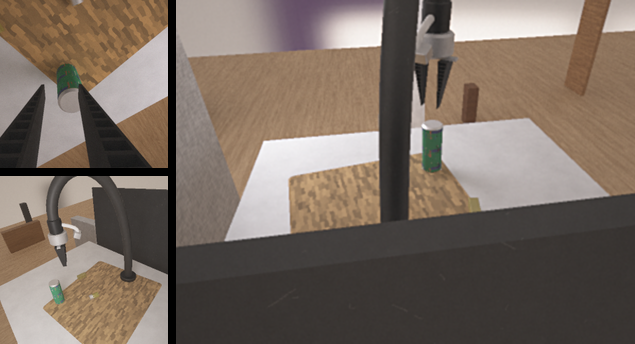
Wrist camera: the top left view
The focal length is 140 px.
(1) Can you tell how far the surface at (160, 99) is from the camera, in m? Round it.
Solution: 0.47m or so.
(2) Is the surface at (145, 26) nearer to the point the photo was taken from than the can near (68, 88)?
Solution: No
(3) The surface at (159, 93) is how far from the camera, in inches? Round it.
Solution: Around 18in.
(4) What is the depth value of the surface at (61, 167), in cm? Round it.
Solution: Looks like 173cm.
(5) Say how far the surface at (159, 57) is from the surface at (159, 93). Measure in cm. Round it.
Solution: They're about 12cm apart.
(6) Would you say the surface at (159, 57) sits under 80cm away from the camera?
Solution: Yes
